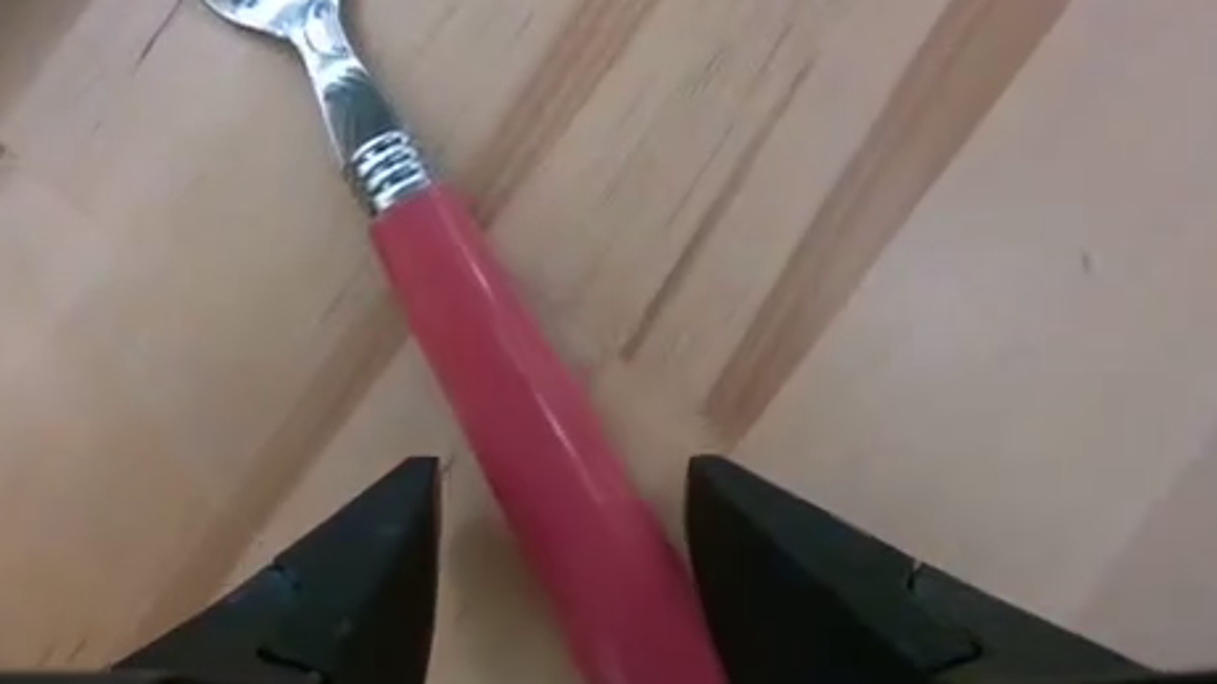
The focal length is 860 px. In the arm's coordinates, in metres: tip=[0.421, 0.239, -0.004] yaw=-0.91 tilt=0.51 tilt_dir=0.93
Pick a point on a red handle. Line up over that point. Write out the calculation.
Red handle: pixel (558, 513)
Spot straight below the gripper: (575, 497)
Error right in the picture ≈ -0.001 m
Error up in the picture ≈ -0.002 m
Picture right, in the arm's axes = (cos(yaw), sin(yaw)) = (cos(-0.91), sin(-0.91)) = (0.614, -0.790)
Picture up, in the arm's axes = (-sin(yaw), cos(yaw)) = (0.790, 0.614)
Move = error right × picture right + error up × picture up = -0.001 × (0.614, -0.790) + (-0.002) × (0.790, 0.614) = (-0.002, 0.000) m
Goal = tip + move = (0.421, 0.239) + (-0.002, 0.000) = (0.419, 0.239) m
Length of the move = √((-0.002)² + 0.000²) = 0.002 m
Lined up before moving (within 0.02 m)? 0.002 < 0.02, so yes
